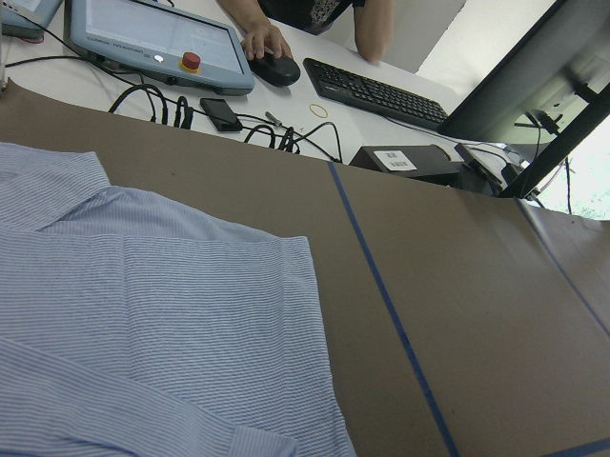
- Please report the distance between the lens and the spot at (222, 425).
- Estimated at 299 millimeters.
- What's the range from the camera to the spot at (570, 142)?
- Estimated at 813 millimeters.
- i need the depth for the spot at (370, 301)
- Close to 457 millimeters.
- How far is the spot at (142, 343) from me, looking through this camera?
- 313 millimeters, roughly.
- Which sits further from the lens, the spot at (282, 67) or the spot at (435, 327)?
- The farther one is the spot at (282, 67).
